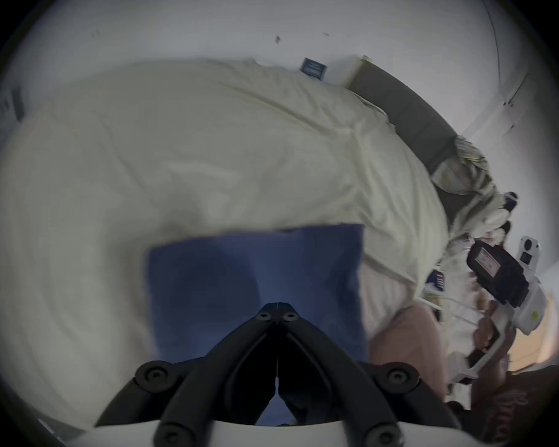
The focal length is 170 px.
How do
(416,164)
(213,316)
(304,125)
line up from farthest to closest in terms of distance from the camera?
(416,164)
(304,125)
(213,316)

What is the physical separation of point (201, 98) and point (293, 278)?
417mm

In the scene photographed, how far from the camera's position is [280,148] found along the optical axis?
30.5 cm

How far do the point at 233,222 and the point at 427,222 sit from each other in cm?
57.2

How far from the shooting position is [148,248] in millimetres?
150

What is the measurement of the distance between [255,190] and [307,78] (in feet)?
3.047

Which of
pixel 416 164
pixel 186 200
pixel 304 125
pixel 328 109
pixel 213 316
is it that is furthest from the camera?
pixel 416 164

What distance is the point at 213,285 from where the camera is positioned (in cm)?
16.6

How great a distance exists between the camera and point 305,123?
38.5cm

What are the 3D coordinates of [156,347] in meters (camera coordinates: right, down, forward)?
(-0.127, 0.128, 0.119)

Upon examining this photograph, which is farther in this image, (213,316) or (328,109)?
(328,109)

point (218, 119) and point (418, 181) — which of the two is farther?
point (418, 181)

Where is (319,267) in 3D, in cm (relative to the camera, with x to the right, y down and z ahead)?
(5.4, 5.9, 22.6)

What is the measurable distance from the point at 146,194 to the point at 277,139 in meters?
0.247

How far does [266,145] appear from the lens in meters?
0.295

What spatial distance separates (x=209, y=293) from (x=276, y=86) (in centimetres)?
63.0

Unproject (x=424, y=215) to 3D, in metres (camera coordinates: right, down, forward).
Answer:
(0.471, -0.029, 0.438)

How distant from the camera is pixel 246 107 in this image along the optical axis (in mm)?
339

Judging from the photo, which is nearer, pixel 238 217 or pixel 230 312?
pixel 230 312

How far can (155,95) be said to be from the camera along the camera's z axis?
269 mm

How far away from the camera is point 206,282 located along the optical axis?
16.5 centimetres

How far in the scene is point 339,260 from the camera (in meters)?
0.238
